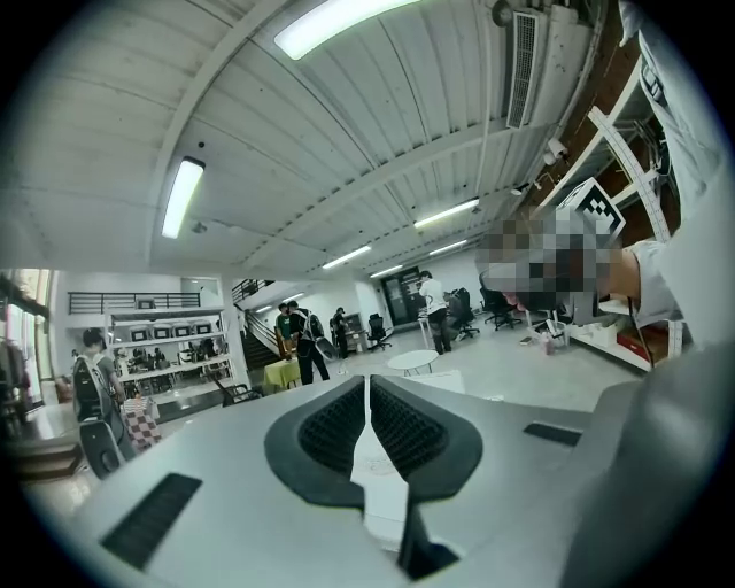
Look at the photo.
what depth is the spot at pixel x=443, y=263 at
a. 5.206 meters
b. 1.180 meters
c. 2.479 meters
a
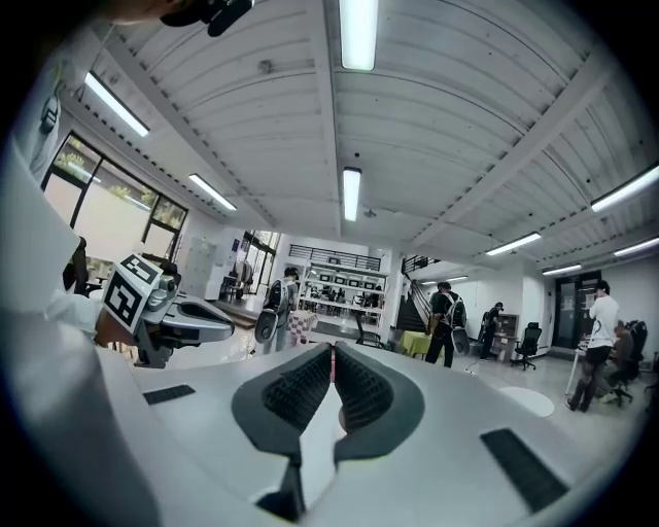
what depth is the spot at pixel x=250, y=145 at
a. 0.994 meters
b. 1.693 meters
b
